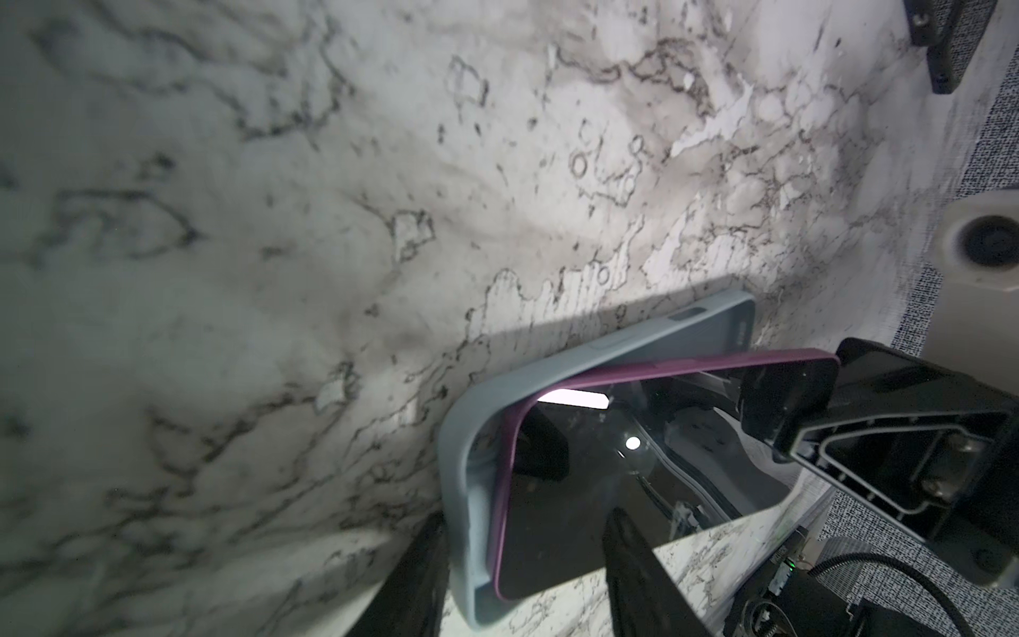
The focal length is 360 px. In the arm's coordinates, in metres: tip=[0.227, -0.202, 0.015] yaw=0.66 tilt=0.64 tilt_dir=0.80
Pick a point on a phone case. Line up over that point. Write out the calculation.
Phone case: pixel (463, 458)
Where the gripper would land: (496, 503)
Error right in the image ~ -0.012 m
Error up in the image ~ 0.024 m
Image right, in the arm's axes = (cos(yaw), sin(yaw)) = (cos(0.66), sin(0.66)) = (0.790, 0.613)
Image up, in the arm's axes = (-sin(yaw), cos(yaw)) = (-0.613, 0.790)
Move = error right * image right + error up * image up = -0.012 * (0.790, 0.613) + 0.024 * (-0.613, 0.790) = (-0.024, 0.012) m
Target = tip + move = (0.227, -0.202) + (-0.024, 0.012) = (0.203, -0.190) m
Length of the move = sqrt((-0.024)**2 + 0.012**2) = 0.027 m
Already lined up (within 0.02 m)? 0.027 >= 0.02, so no
